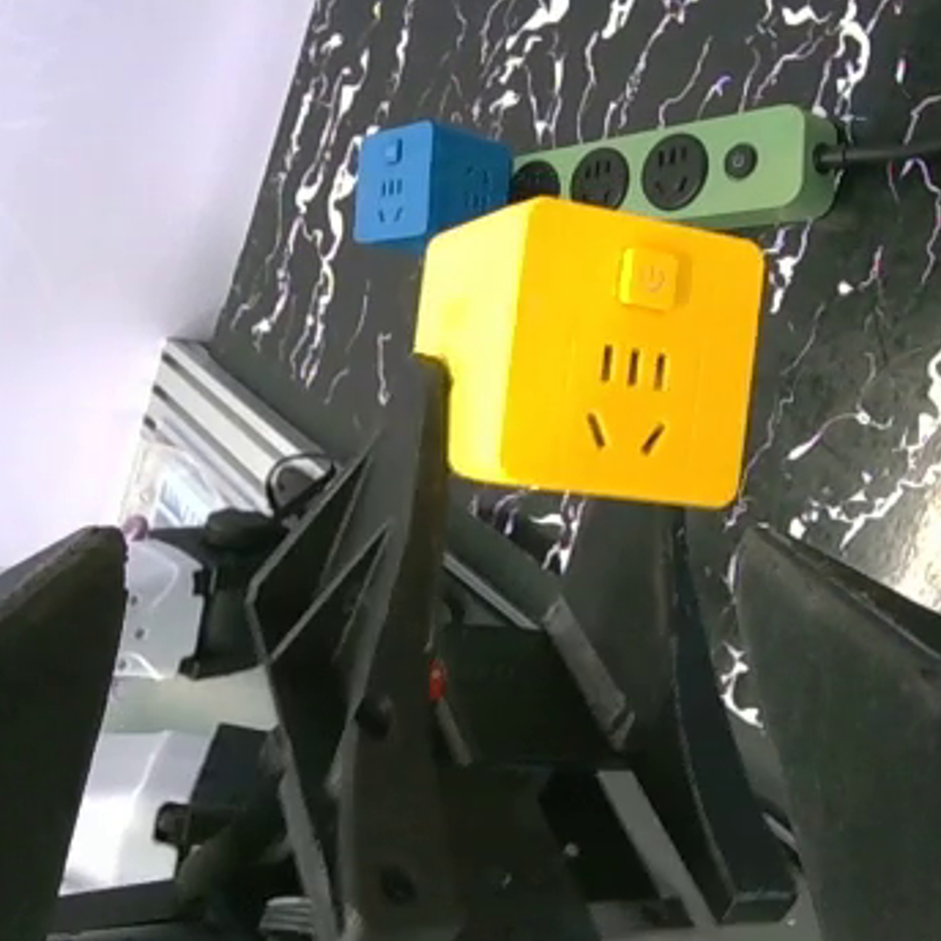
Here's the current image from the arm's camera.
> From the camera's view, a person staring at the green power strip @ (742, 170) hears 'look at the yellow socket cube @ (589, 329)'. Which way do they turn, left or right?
left
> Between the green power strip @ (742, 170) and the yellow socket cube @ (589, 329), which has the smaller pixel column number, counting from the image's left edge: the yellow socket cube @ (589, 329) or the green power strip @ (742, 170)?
the yellow socket cube
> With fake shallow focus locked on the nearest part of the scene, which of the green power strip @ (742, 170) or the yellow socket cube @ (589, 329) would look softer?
the green power strip
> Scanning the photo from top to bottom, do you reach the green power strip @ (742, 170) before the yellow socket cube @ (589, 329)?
yes
